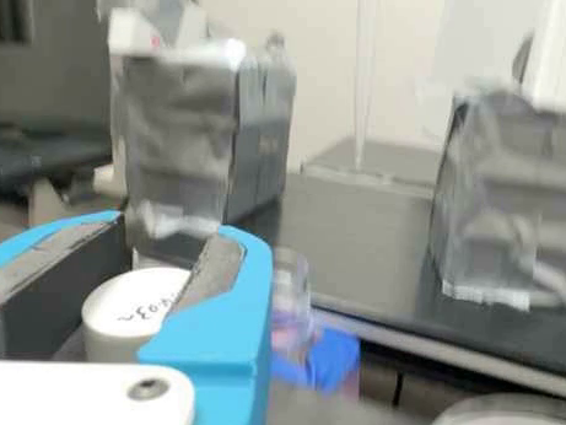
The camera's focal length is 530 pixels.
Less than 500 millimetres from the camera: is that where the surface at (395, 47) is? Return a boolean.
False
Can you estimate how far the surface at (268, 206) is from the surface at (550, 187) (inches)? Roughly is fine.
9 inches.
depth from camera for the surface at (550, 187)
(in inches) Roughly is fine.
11 inches.
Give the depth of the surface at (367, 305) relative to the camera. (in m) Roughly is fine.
0.29 metres.
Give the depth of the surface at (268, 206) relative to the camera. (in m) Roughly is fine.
0.44 metres.
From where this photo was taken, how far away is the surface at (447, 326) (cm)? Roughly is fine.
27 centimetres.
